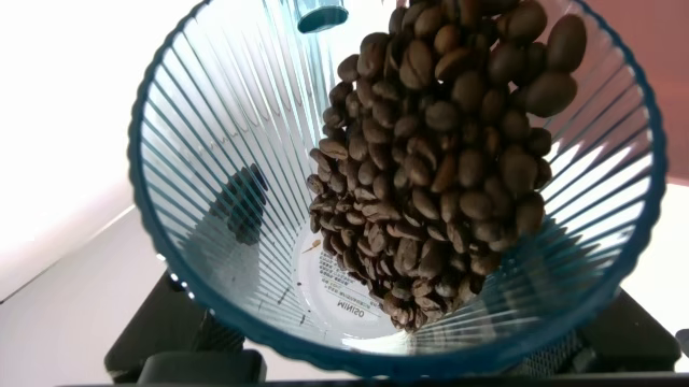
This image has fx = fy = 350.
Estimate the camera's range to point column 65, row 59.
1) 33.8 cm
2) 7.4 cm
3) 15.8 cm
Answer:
1
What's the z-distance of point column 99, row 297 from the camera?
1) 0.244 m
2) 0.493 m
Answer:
2
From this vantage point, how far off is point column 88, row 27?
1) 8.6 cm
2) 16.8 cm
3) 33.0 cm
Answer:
3
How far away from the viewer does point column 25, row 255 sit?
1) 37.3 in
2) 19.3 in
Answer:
2
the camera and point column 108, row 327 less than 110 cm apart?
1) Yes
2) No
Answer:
1
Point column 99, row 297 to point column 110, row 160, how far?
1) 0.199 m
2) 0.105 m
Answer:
1
